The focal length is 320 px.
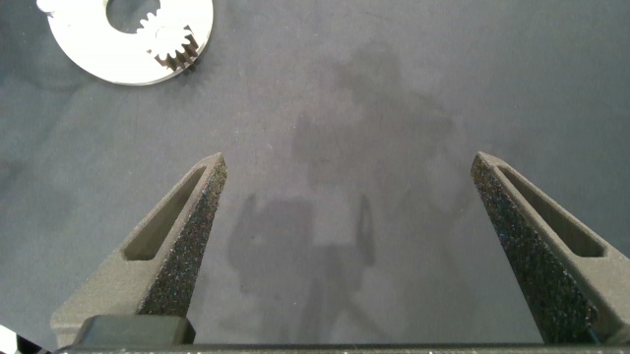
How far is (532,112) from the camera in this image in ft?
1.06

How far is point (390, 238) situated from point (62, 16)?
35.0cm

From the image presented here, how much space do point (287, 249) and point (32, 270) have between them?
217 millimetres

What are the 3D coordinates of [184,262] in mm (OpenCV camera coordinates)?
(-37, 24, 88)

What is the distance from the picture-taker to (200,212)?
0.10 metres

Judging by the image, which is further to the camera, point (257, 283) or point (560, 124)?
point (560, 124)

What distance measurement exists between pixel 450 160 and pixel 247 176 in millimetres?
195

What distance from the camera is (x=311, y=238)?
0.29m

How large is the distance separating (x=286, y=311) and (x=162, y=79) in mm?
238

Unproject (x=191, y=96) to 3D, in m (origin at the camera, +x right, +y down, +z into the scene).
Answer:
(-0.117, -0.074, 0.292)

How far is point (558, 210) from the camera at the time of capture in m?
0.09

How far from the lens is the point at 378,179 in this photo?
303mm

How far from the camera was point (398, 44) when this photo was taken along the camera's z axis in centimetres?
31.4

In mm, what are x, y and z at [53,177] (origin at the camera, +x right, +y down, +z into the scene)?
(-232, 0, 277)

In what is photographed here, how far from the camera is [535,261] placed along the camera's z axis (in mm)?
87

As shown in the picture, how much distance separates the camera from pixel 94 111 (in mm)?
283

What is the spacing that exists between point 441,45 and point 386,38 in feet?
0.19

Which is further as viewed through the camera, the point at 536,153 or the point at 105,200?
the point at 536,153

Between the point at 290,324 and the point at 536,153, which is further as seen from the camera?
the point at 536,153

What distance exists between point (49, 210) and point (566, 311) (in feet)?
1.16

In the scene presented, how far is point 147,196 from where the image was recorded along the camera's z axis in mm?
283
